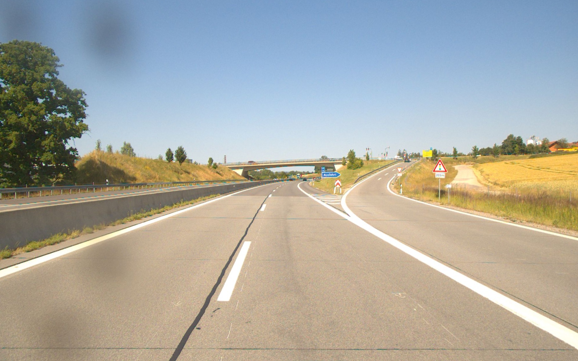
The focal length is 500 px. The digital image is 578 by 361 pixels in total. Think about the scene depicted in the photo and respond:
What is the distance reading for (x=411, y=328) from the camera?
17.2 feet

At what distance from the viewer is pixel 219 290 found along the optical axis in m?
6.90

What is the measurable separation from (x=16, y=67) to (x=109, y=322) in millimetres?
62254

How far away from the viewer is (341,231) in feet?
47.9

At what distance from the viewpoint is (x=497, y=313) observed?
583 cm

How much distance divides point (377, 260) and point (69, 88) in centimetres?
6906

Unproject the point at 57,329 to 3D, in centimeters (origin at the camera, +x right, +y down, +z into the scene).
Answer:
(-232, 143, 505)

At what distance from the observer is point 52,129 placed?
65.0 metres

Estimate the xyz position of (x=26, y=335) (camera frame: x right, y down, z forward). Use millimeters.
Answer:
(-2535, 1429, 4865)

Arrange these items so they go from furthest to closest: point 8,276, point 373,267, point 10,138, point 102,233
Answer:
point 10,138 → point 102,233 → point 373,267 → point 8,276

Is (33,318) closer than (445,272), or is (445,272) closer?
(33,318)

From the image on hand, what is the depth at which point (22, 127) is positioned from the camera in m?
58.8

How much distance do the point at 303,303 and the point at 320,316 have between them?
2.08 ft

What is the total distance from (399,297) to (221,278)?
2.66 meters

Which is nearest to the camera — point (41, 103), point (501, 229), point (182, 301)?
point (182, 301)

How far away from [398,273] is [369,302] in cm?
211

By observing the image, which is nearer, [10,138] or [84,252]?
[84,252]

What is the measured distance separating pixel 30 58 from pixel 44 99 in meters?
4.87

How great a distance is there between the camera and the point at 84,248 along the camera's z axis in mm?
10663

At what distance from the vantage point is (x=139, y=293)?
663 cm

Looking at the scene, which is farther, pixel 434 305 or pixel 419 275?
pixel 419 275

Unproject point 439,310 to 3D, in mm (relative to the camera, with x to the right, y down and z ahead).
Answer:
(1788, 1474, 5956)

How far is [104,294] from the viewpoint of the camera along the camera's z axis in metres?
6.53
